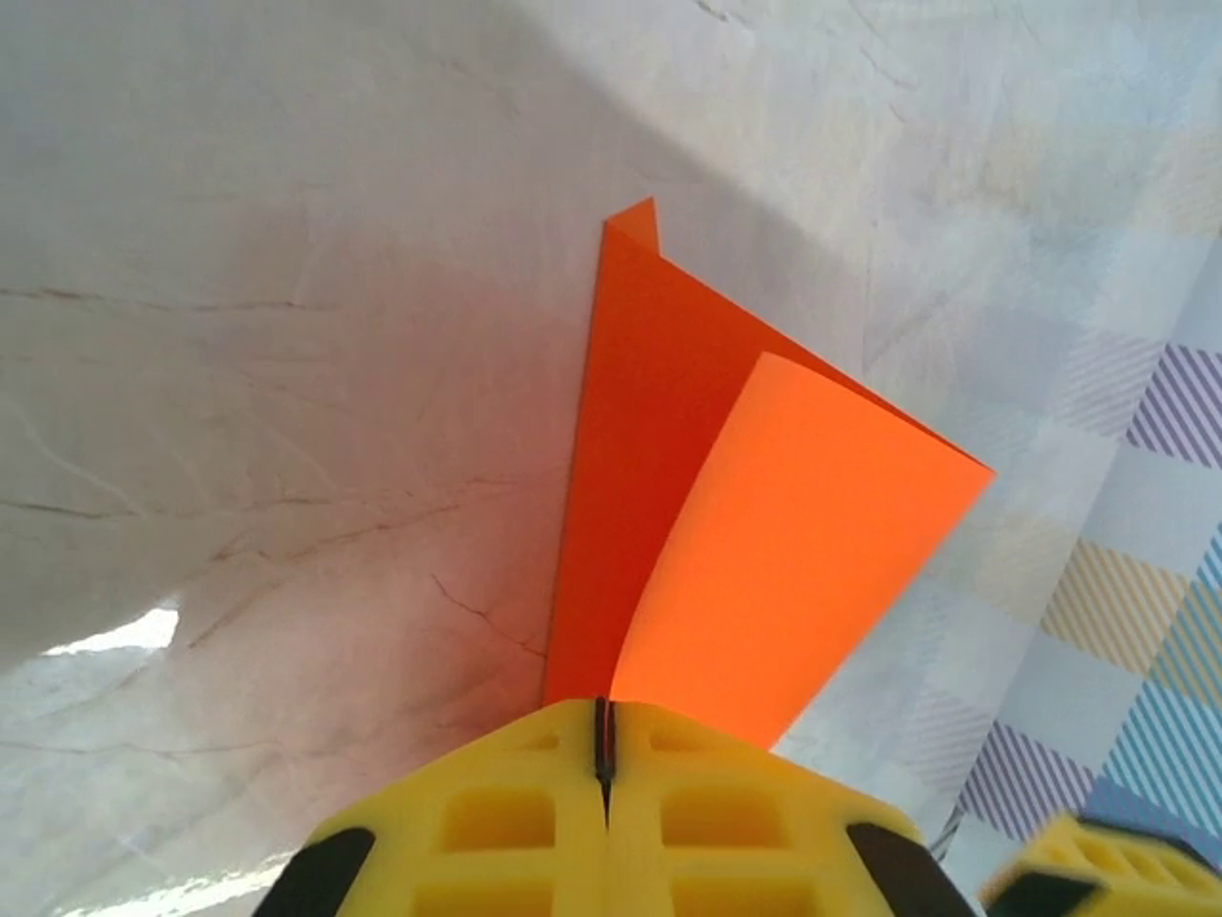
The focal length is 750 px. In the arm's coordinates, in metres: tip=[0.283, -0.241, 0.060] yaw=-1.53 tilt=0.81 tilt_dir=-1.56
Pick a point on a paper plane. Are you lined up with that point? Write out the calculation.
Paper plane: at (764, 554)
Spot straight below the gripper: (408, 598)
Gap right in the picture ≈ 0.054 m
Gap up in the picture ≈ -0.003 m
Picture right, in the arm's axes = (cos(yaw), sin(yaw)) = (cos(-1.53), sin(-1.53)) = (0.041, -0.999)
Picture up, in the arm's axes = (-sin(yaw), cos(yaw)) = (0.999, 0.041)
Move = gap right × picture right + gap up × picture up = 0.054 × (0.041, -0.999) + (-0.003) × (0.999, 0.041) = (-0.001, -0.054) m
New position = tip + move = (0.283, -0.241) + (-0.001, -0.054) = (0.282, -0.295) m
Length of the move = √((-0.001)² + (-0.054)²) = 0.054 m
Lined up (within 0.02 m)? 0.054 ≥ 0.02, so no
